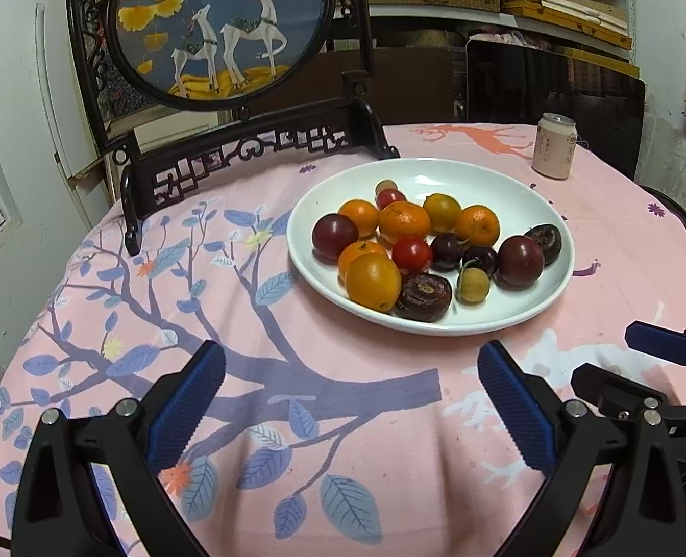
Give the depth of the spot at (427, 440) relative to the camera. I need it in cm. Depth: 15.8 cm.
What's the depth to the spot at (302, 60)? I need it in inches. That's 13.7 in.
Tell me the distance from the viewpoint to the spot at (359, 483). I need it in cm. Looks like 14.4 cm.
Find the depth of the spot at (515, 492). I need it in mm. Its depth is about 123 mm.
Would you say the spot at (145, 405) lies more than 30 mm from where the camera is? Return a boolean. true
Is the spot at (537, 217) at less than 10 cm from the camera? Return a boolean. false
